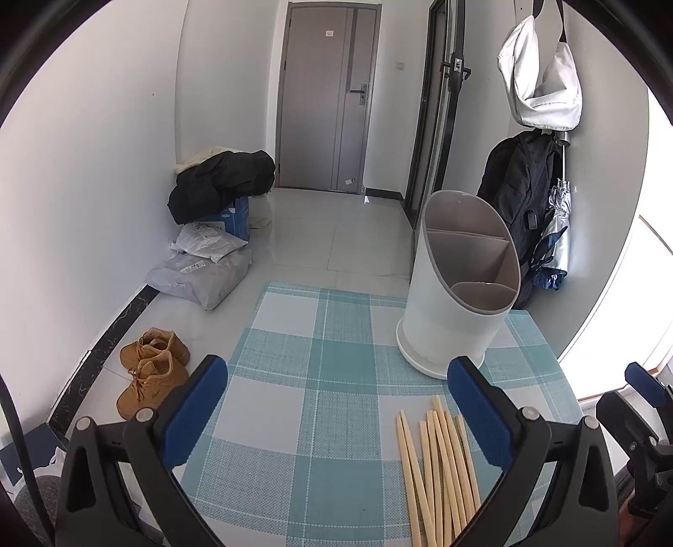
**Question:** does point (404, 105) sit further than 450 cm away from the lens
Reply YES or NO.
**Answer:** NO.

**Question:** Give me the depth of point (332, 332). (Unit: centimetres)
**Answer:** 30.7 cm.

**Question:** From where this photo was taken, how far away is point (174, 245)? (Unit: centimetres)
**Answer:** 100.3 cm.

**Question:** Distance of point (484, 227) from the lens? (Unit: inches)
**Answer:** 9.7 in.

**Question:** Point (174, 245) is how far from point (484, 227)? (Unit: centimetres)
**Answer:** 118.1 cm.

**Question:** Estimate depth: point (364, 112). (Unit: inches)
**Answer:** 75.5 in.

